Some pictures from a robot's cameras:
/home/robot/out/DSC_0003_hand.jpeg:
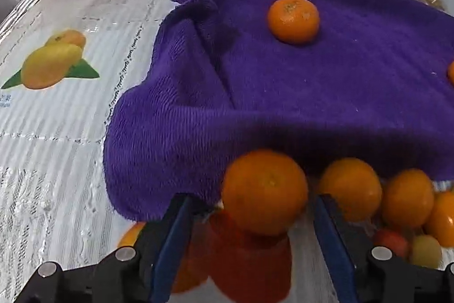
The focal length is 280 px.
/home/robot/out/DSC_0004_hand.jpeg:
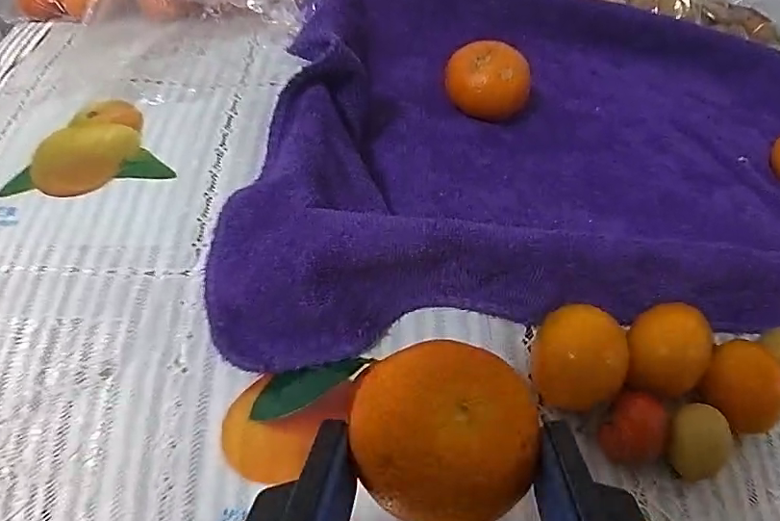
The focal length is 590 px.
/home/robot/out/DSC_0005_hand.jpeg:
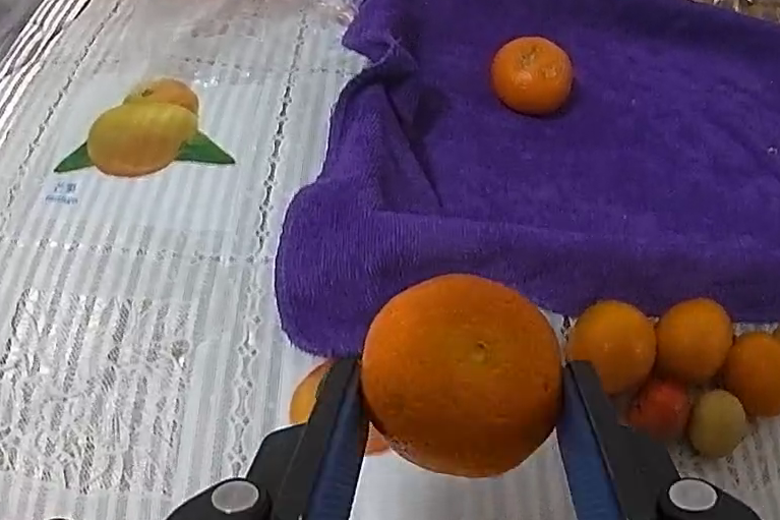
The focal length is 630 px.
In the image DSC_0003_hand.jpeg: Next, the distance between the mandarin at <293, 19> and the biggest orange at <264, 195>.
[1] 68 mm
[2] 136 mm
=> [2] 136 mm
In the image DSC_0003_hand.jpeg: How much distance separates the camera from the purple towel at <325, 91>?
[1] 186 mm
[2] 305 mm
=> [1] 186 mm
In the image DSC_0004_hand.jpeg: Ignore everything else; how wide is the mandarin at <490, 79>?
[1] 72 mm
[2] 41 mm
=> [2] 41 mm
